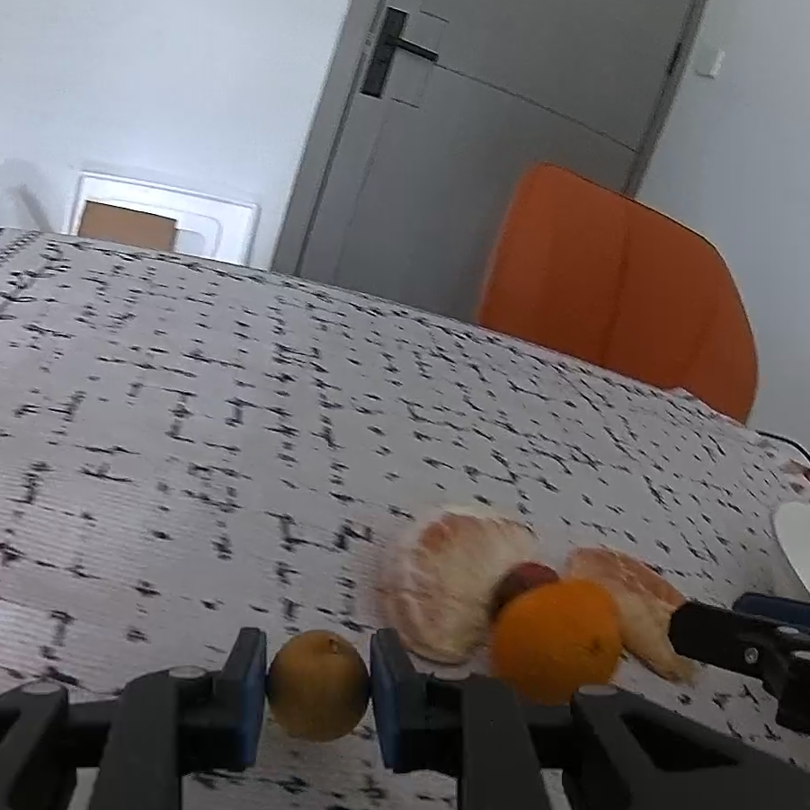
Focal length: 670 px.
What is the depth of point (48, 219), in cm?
153.0
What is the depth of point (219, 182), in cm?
153.2
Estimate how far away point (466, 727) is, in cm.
8.6
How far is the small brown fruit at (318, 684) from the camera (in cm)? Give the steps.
Real size ≈ 2.3 cm
Opposite edges: (318, 630), (318, 741)
Size in pixels = 741 − 630 = 111 px
Depth = focal length × real size / size in pixels = 670 × 2.3 / 111 = 13.9 cm
